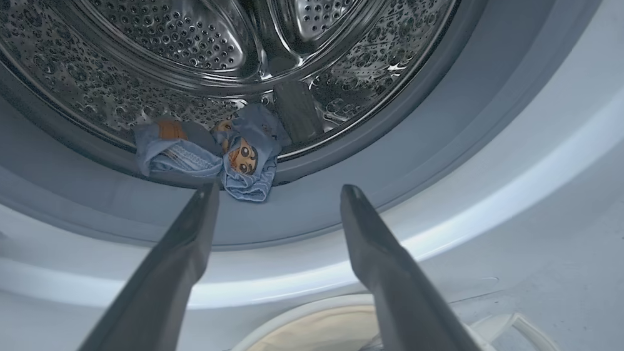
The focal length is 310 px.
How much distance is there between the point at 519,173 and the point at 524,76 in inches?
3.33

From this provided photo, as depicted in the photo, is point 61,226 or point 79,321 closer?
point 61,226

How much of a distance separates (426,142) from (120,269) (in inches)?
10.69

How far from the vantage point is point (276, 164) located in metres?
0.29

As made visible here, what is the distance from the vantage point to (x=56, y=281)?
233 millimetres

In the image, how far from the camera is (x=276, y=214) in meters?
0.27

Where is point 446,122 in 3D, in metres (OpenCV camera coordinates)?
(0.100, -0.039, 0.232)

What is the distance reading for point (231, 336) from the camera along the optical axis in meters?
0.35

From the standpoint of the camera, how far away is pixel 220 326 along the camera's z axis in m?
0.34

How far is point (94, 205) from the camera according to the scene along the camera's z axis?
0.20 meters

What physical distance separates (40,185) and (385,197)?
0.23 metres

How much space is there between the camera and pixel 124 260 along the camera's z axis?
0.24 m

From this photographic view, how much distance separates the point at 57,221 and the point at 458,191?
0.28 metres

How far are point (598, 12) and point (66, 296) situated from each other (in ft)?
1.29

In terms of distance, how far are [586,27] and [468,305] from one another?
37.9 cm

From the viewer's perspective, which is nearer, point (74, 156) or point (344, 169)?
point (74, 156)

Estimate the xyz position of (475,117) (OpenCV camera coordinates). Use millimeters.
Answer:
(109, -39, 208)

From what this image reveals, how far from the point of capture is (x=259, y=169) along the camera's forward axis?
0.907 ft

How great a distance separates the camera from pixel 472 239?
0.921ft

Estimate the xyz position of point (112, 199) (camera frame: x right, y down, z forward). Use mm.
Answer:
(-146, 18, 214)

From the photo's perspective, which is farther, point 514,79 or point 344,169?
point 344,169
